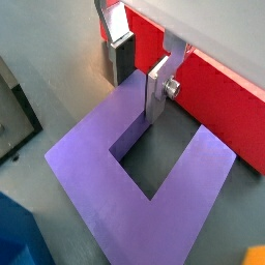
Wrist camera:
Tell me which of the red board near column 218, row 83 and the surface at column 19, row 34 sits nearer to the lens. The red board near column 218, row 83.
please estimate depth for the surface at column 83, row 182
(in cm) Approximately 11.7 cm.
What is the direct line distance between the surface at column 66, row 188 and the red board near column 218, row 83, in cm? Approximately 13.8 cm.
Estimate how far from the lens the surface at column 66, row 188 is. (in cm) Approximately 11.5 cm.
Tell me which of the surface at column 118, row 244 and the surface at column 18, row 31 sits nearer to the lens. The surface at column 118, row 244.
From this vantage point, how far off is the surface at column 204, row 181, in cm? Approximately 12.0 cm.
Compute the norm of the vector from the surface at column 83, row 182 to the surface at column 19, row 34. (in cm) Approximately 21.5 cm.
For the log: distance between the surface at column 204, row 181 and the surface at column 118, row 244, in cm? Approximately 7.0 cm.
